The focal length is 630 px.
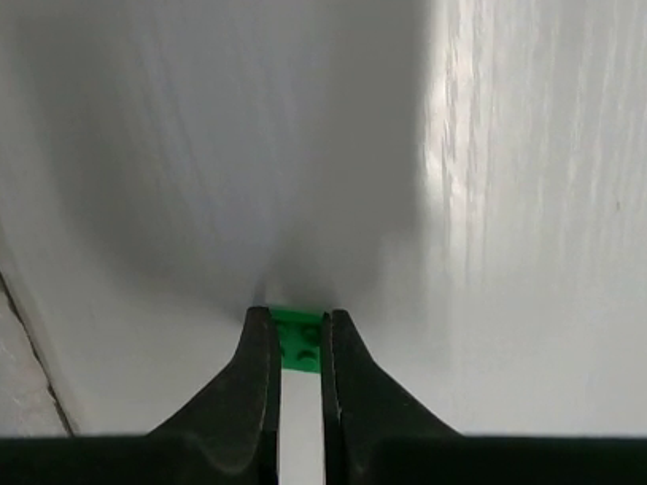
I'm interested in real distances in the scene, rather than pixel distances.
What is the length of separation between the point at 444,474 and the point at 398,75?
91 mm

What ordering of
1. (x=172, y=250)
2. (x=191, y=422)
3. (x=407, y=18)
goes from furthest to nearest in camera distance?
(x=172, y=250)
(x=407, y=18)
(x=191, y=422)

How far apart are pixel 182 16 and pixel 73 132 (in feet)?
0.11

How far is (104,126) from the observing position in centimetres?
12.3

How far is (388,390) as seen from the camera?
94mm

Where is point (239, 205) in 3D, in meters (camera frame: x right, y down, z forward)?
(-0.018, -0.008, 0.132)

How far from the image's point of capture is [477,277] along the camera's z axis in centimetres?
14.0

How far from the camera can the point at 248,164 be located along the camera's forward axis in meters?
0.13

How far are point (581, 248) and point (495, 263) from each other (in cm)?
1.8

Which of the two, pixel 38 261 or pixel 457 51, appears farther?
pixel 38 261

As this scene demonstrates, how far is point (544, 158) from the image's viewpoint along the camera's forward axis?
12.5cm

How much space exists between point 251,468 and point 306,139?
7.0 cm

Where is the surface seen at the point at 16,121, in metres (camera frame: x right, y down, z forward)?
(-0.061, -0.024, 0.123)

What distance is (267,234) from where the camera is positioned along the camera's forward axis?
136 mm

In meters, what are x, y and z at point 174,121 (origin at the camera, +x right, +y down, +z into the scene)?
(-0.029, -0.024, 0.122)

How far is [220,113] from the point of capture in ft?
0.40

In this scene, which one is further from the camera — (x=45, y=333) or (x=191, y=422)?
(x=45, y=333)

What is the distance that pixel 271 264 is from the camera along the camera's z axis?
0.14 m

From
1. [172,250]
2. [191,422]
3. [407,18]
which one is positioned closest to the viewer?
[191,422]

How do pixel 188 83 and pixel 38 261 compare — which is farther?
pixel 38 261

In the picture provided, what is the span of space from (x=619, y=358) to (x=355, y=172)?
82mm

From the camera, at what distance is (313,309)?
0.15 metres
